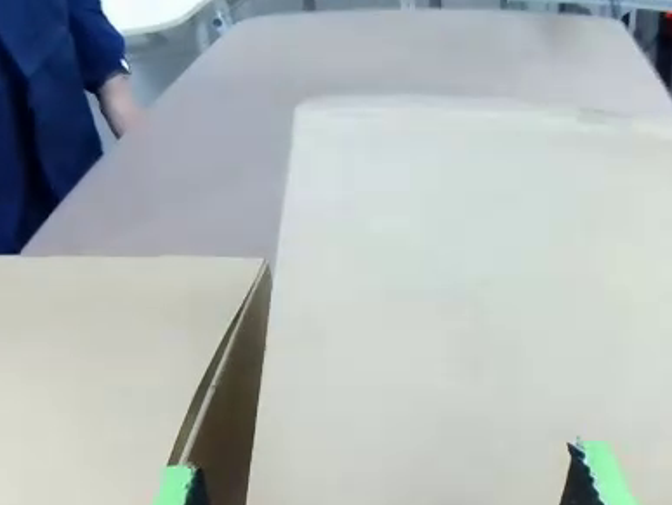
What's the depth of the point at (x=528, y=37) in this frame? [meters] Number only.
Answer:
0.784
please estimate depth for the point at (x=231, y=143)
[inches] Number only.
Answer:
23.9
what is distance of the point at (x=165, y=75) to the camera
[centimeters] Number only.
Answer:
135.3
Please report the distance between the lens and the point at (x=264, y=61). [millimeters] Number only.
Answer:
782
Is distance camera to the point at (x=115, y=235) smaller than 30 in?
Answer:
Yes.
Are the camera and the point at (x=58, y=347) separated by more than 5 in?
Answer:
Yes.
